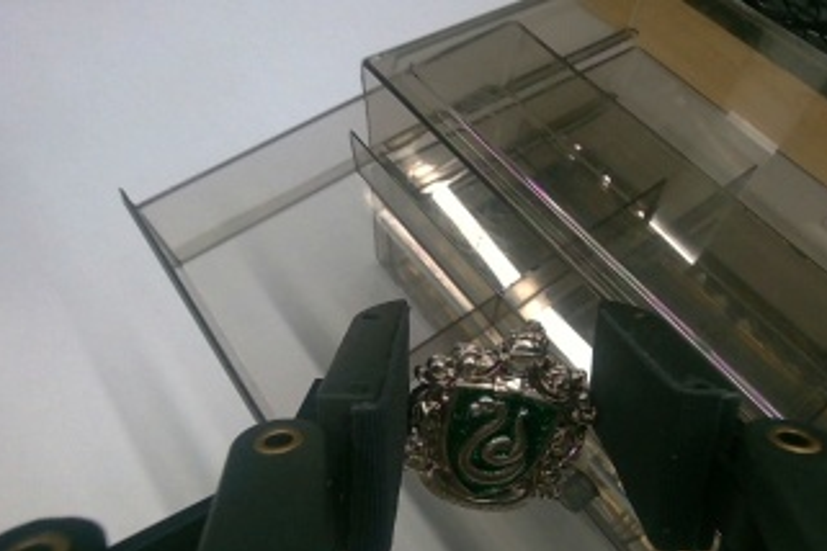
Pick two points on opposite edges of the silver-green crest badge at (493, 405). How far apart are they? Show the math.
True size ≈ 2.7 cm
Opposite edges: (480, 347), (516, 503)
Size in pixels = √((516 - 480)² + (503 - 347)²) = 160 px
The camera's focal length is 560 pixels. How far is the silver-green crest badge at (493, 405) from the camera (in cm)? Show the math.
Distance from the camera = focal length × true size / size in pixels = 560 × 2.7 / 160 = 9.4 cm
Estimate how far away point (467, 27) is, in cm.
17.5
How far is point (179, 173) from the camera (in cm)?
27.7
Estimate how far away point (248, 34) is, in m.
0.335
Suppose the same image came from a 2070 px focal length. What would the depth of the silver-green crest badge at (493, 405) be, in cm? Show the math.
Distance from the camera = focal length × true size / size in pixels = 2070 × 2.7 / 160 = 34.9 cm
